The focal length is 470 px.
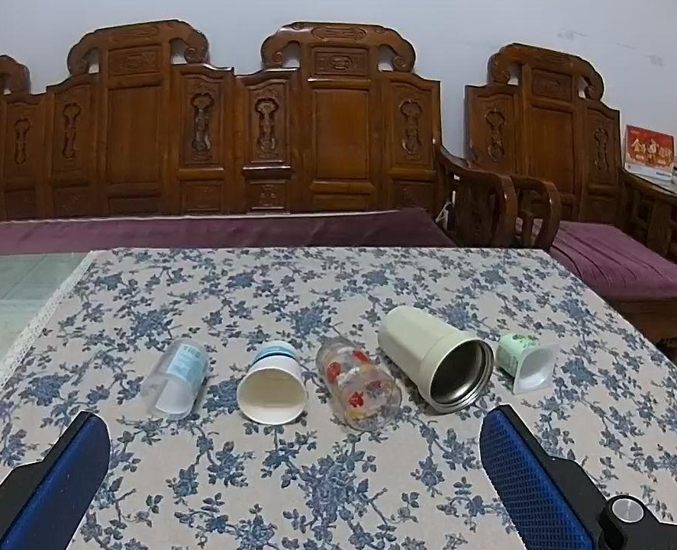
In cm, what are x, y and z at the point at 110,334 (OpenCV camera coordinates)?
(-31.7, 8.3, 59.5)

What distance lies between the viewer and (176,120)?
4.793 feet

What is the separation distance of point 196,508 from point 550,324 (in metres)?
0.590

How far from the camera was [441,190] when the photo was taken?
1.526 meters

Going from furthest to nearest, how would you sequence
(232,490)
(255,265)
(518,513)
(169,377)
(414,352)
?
1. (255,265)
2. (414,352)
3. (169,377)
4. (232,490)
5. (518,513)

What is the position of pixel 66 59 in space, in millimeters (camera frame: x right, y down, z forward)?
(-962, -790, 1358)

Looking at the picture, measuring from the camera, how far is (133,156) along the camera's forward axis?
4.807ft

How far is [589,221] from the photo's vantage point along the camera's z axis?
1655 mm

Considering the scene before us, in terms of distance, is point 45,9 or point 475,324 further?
point 45,9

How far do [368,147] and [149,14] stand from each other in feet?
2.985

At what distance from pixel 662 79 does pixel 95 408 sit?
90.55 inches

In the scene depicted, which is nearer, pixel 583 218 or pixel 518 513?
pixel 518 513

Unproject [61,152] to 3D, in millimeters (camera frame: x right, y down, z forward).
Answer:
(-982, -449, 1428)

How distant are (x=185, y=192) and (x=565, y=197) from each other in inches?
55.16

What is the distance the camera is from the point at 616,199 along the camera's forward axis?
5.398ft

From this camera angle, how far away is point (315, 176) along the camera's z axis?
1542 millimetres

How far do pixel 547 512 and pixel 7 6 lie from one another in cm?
205.4

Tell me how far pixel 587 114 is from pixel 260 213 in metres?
1.321

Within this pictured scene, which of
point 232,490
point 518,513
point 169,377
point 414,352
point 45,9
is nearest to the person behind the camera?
point 518,513

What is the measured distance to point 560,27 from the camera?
150.6 centimetres

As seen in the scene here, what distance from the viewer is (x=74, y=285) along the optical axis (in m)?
0.734

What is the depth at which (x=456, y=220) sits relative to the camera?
4.543 feet

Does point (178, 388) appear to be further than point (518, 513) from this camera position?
Yes
